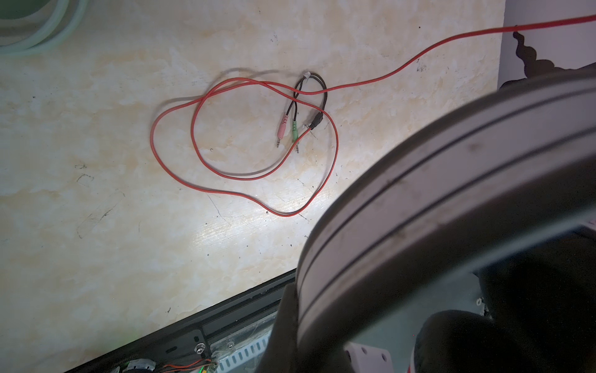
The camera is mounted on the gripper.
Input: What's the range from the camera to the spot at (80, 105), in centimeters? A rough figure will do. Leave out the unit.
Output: 23
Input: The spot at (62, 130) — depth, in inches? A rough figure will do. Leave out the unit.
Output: 9
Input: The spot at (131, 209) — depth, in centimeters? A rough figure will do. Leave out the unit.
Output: 27
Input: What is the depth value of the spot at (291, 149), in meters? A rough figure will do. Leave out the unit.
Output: 0.33
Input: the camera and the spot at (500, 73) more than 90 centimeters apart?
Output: No.
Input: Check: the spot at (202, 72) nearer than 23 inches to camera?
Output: Yes.
